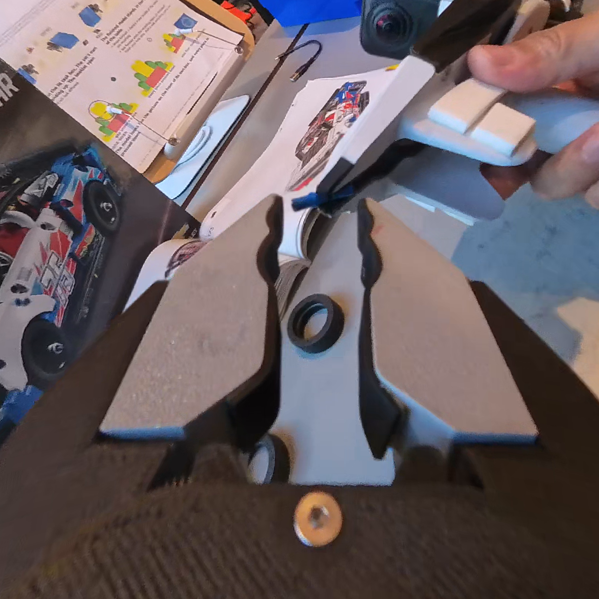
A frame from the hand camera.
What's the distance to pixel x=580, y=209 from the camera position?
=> Approximately 22.1 cm.
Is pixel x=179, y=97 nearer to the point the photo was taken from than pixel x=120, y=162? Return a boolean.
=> False
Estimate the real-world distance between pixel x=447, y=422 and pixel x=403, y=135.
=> Approximately 11.1 cm.
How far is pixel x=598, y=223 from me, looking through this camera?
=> Approximately 21.1 cm.
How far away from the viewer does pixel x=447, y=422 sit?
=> Approximately 6.7 cm.
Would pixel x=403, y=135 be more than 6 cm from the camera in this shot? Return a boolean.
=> True
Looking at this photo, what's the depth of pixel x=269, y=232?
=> Approximately 10.9 cm.
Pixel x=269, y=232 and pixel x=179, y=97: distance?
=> Approximately 52.3 cm.
